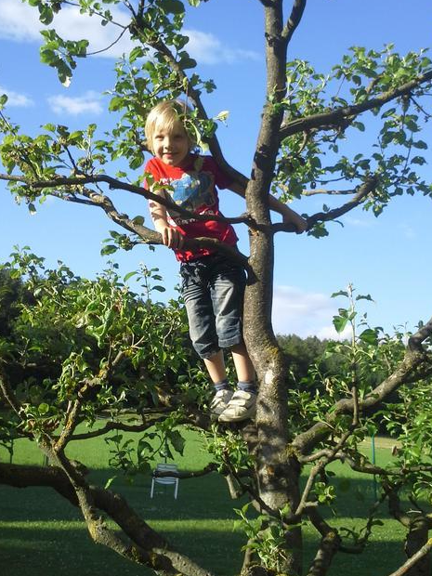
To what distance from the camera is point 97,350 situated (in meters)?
3.67

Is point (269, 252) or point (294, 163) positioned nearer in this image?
point (269, 252)

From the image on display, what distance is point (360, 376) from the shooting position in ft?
9.18

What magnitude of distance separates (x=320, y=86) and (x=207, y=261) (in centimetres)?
156

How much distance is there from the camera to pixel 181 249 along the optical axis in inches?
115

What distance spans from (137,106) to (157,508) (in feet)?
59.8

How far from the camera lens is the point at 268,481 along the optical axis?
282cm

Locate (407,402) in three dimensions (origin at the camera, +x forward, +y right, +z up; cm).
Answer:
(384, 104, -62)

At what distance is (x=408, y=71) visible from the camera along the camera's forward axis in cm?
375

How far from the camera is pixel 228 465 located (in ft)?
9.44

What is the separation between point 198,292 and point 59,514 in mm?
16570

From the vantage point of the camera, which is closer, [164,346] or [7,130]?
[7,130]

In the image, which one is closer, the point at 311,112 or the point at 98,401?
the point at 98,401

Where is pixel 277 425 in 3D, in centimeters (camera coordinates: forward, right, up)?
(290, 25, -56)

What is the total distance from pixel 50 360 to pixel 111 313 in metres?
0.89

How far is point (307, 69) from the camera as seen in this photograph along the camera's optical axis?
170 inches

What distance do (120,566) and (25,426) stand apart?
11.1m

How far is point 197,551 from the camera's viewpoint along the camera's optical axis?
44.9 ft

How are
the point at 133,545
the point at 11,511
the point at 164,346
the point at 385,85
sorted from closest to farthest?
the point at 133,545 < the point at 164,346 < the point at 385,85 < the point at 11,511

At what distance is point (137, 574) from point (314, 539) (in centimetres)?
544

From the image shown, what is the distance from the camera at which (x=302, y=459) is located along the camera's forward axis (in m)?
2.82

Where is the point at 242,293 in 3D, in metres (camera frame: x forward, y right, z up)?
(3.40, 0.13, -0.02)

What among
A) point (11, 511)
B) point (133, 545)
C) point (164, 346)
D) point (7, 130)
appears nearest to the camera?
point (133, 545)
